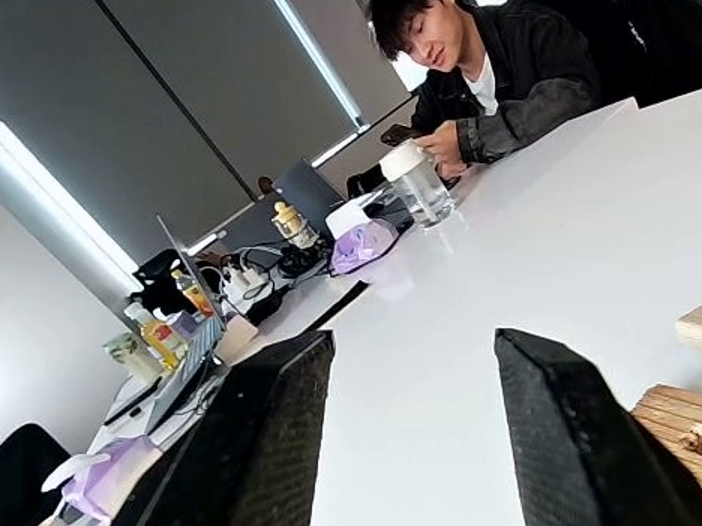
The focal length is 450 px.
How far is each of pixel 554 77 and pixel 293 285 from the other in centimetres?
72.3

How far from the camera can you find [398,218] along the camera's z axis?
955mm

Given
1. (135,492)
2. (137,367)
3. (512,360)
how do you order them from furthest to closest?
1. (137,367)
2. (512,360)
3. (135,492)

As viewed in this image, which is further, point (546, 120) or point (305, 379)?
point (546, 120)

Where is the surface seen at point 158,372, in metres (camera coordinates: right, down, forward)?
(-0.473, 0.274, 1.163)

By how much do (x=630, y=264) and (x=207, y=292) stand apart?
2.523 ft

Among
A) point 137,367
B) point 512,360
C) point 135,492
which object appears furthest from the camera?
point 137,367

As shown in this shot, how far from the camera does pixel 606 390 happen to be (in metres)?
0.06

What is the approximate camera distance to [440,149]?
94.5 cm

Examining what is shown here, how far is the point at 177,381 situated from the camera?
0.88m

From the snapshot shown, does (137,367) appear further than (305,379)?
Yes

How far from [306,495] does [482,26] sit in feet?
3.57

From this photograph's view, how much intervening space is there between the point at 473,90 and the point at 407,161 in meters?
0.35

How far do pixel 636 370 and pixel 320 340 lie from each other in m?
0.25

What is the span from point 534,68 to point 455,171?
24.6 cm

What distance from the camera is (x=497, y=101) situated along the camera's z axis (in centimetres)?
100.4

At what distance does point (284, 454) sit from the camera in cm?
6.7

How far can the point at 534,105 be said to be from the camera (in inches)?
33.85

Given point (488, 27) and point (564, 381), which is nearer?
point (564, 381)

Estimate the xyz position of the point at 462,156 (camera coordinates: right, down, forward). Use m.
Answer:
(0.234, -0.220, 0.955)

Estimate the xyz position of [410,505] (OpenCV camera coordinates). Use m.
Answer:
(0.038, 0.159, 0.280)

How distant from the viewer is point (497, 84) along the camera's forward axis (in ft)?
3.23

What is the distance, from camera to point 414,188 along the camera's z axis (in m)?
0.82
